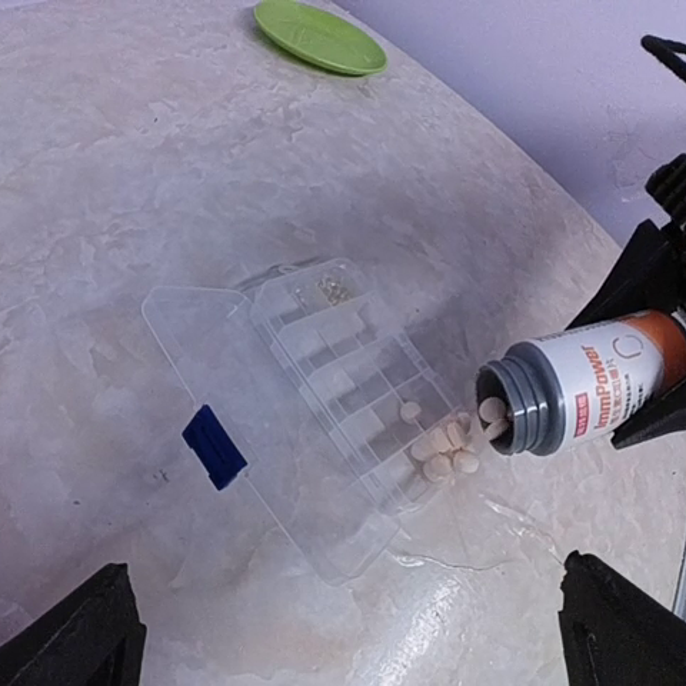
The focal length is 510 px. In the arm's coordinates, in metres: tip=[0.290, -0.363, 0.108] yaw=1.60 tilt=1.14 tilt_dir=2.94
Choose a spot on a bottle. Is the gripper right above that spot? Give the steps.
Bottle: pixel (568, 386)
Spot straight below the gripper: (234, 624)
Error right in the picture ≈ 0.106 m
Error up in the picture ≈ 0.081 m
Picture right, in the arm's axes = (cos(yaw), sin(yaw)) = (cos(1.60), sin(1.60)) = (-0.029, 1.000)
Picture up, in the arm's axes = (-sin(yaw), cos(yaw)) = (-1.000, -0.029)
Move = error right × picture right + error up × picture up = 0.106 × (-0.029, 1.000) + 0.081 × (-1.000, -0.029) = (-0.084, 0.104) m
Target = tip + move = (0.290, -0.363) + (-0.084, 0.104) = (0.206, -0.259) m
Distance to move = √((-0.084)² + 0.104²) = 0.134 m
Lined up (within 0.02 m)? 0.134 ≥ 0.02, so no
